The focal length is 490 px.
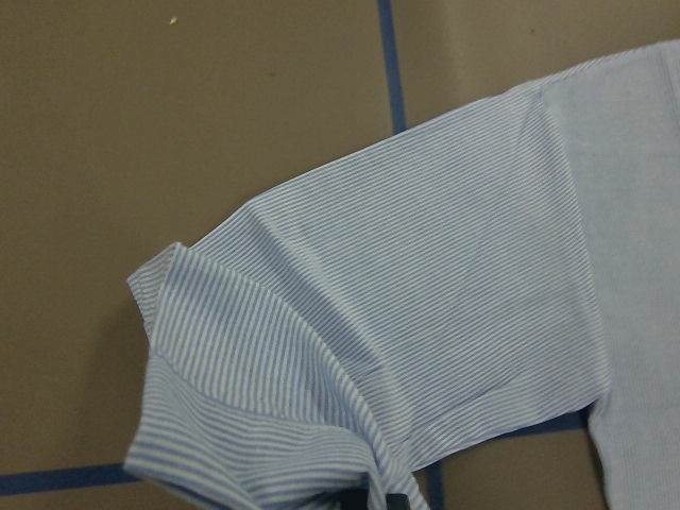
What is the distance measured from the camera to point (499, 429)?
10.92 inches

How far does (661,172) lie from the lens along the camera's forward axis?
0.35m

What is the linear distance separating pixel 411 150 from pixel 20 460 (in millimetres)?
263

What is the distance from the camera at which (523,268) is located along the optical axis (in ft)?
1.00

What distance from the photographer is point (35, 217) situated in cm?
25.6

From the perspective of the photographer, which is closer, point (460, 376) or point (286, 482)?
point (286, 482)

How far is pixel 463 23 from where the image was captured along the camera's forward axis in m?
0.35

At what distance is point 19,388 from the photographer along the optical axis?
0.771 feet

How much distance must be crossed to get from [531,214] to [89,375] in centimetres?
27.0

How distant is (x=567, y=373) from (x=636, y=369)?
0.170 ft

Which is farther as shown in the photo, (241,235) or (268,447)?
(241,235)

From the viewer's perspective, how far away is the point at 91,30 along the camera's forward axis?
11.36 inches

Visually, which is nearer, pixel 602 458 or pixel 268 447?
pixel 268 447

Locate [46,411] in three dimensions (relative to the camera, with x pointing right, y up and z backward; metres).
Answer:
(-0.140, -0.073, -0.235)

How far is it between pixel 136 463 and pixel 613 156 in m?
0.35

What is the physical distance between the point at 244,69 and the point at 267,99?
0.93 inches

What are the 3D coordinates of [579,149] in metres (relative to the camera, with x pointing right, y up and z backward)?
(0.165, 0.075, -0.342)

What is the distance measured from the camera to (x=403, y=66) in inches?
12.97

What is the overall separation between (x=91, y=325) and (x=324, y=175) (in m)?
0.15

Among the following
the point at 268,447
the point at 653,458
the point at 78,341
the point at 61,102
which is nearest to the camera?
the point at 268,447

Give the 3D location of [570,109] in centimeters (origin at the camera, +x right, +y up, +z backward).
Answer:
(16.1, 10.4, -34.7)

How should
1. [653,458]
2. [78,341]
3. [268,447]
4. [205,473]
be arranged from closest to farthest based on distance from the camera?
[205,473], [268,447], [78,341], [653,458]

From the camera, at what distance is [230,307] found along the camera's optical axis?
0.710 ft
